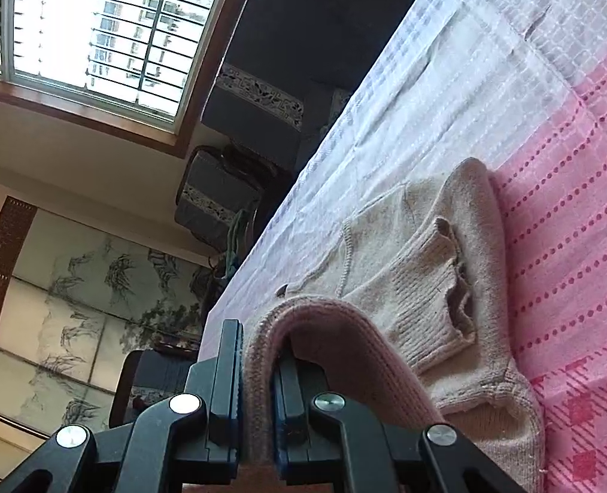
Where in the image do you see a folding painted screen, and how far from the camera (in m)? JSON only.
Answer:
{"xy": [63, 309], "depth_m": 1.913}

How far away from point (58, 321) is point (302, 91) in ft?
6.306

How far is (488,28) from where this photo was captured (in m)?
0.249

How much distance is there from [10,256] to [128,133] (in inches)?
46.03

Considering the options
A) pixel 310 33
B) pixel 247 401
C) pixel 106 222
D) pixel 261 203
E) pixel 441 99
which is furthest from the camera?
pixel 106 222

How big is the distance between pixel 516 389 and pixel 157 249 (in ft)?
7.748

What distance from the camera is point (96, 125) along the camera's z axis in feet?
5.554

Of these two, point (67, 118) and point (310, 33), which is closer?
point (310, 33)

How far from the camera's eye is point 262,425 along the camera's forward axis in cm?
8.7

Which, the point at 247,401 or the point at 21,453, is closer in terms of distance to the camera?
the point at 247,401

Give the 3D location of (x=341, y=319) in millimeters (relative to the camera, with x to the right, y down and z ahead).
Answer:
(12, 22, 111)

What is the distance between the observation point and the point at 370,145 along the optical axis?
0.409m

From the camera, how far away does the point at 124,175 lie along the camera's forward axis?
6.501 ft

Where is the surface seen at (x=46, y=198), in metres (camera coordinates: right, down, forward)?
(-1.682, -0.319, 2.009)

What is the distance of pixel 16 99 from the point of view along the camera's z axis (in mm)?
1506

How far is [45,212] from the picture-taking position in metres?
1.987

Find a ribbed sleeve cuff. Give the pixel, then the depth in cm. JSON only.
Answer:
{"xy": [452, 303], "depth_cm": 19.8}

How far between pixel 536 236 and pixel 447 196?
0.209 feet

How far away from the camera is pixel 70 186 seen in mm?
2068

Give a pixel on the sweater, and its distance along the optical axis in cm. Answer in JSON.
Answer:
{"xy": [434, 261], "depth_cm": 22.1}
